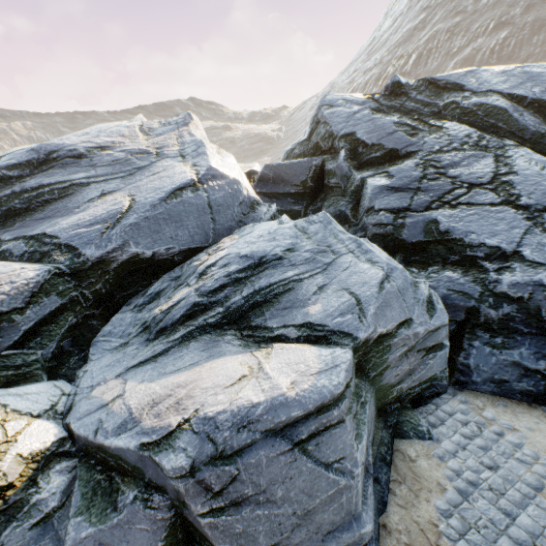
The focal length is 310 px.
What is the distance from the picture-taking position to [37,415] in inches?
195

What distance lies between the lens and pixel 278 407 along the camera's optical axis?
153 inches

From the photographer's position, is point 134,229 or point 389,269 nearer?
point 389,269

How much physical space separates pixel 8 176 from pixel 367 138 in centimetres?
1248

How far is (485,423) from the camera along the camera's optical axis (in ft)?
19.9

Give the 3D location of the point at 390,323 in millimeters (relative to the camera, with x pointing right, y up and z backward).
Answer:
(1887, -807, -5114)

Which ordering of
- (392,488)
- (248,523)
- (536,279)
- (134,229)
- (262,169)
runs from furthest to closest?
(262,169) → (134,229) → (536,279) → (392,488) → (248,523)

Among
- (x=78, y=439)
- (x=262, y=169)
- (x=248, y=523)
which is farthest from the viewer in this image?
(x=262, y=169)

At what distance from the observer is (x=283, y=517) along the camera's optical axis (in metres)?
3.80

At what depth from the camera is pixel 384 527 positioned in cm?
460

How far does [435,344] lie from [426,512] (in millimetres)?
2619

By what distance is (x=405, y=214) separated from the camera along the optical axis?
319 inches

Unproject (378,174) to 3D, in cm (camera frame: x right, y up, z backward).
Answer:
(315, 298, -936)

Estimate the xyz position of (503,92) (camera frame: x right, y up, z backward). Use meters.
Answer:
(7.29, 5.73, -9.88)

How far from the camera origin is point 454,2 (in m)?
72.6

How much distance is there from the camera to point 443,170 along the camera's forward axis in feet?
28.6

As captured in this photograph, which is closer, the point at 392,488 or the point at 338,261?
the point at 392,488

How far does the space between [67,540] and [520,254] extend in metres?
8.81

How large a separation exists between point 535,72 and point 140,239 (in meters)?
13.3

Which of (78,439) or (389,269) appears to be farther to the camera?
(389,269)

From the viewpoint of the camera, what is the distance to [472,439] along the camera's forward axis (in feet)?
18.9

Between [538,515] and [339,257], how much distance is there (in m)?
4.74

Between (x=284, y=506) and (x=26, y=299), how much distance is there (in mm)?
5848
